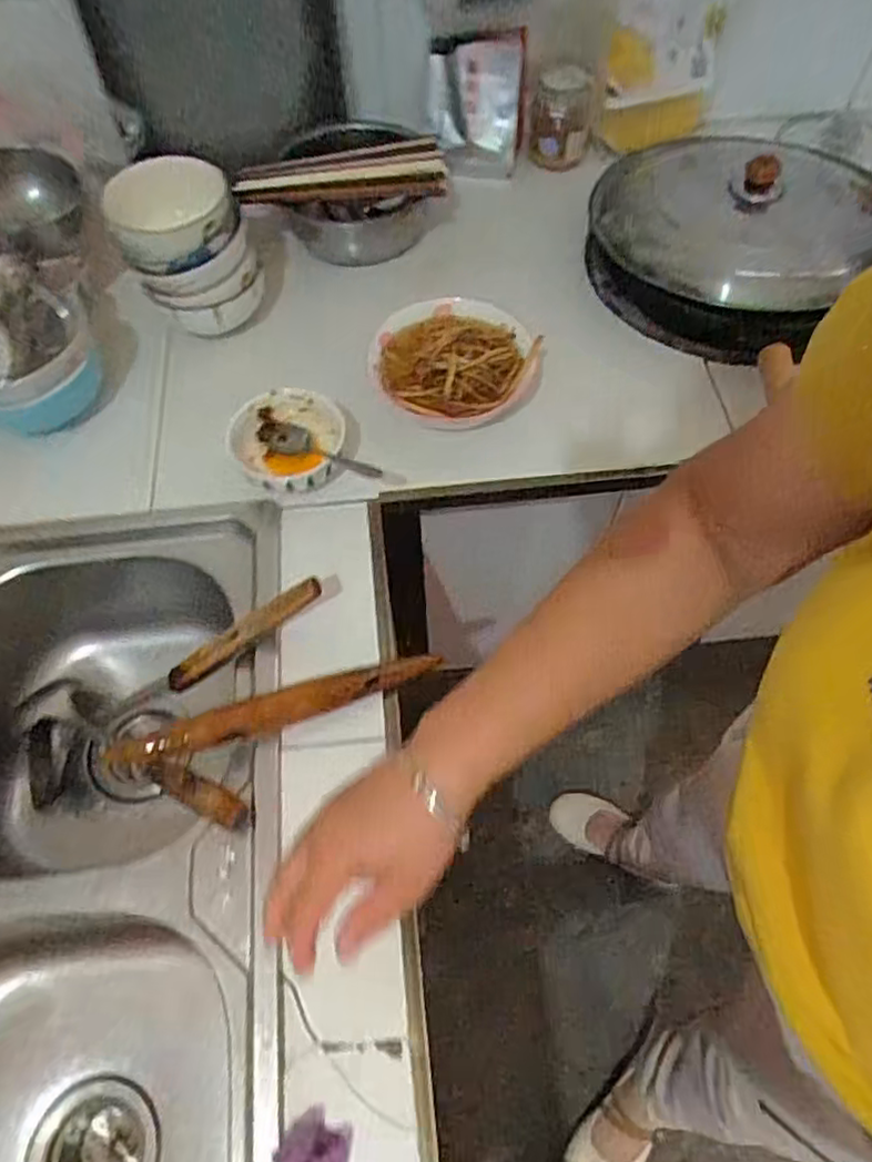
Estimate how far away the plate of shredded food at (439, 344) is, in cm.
75.9
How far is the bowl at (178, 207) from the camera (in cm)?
73.0
